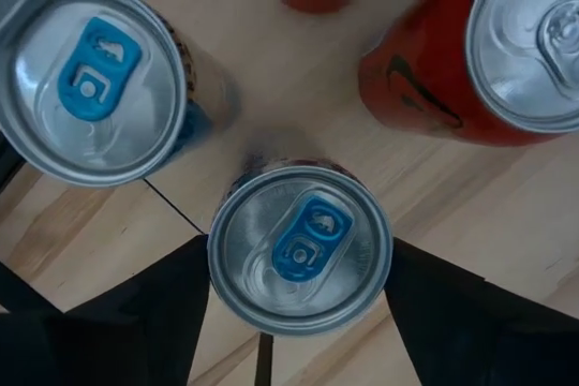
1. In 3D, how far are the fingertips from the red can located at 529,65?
81 mm
